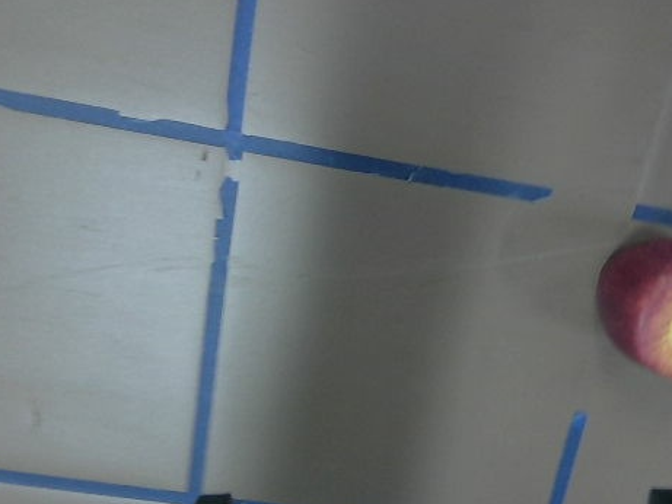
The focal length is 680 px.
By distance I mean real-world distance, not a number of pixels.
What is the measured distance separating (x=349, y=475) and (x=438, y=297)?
0.14 metres

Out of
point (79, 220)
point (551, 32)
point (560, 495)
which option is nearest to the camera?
point (551, 32)

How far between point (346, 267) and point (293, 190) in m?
0.06

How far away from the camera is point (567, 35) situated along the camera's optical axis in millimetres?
364

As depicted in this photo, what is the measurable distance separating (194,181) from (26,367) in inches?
6.25

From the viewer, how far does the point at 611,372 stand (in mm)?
419

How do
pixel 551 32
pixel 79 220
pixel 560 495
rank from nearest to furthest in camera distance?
pixel 551 32
pixel 79 220
pixel 560 495

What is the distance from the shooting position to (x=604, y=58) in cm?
36.7

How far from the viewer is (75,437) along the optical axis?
0.44m

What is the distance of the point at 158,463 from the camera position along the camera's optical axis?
1.454 ft

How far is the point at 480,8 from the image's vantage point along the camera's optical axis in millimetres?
362

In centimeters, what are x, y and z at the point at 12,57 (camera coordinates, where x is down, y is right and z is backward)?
(-10.4, -17.2, -37.5)

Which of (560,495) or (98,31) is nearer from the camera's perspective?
(98,31)

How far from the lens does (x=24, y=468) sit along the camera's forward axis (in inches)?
17.55

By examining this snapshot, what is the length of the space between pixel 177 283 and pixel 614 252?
0.862 feet

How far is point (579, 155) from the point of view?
1.254 ft

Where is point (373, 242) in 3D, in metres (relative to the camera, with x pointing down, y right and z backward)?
(-0.006, 0.022, -0.399)

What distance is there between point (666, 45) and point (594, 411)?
0.23 m

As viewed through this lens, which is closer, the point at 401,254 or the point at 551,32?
the point at 551,32

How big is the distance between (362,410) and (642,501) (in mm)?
204

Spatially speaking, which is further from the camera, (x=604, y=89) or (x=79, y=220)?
(x=79, y=220)

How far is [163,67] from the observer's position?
37.5 cm

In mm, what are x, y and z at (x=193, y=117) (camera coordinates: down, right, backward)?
(-74, -79, -382)
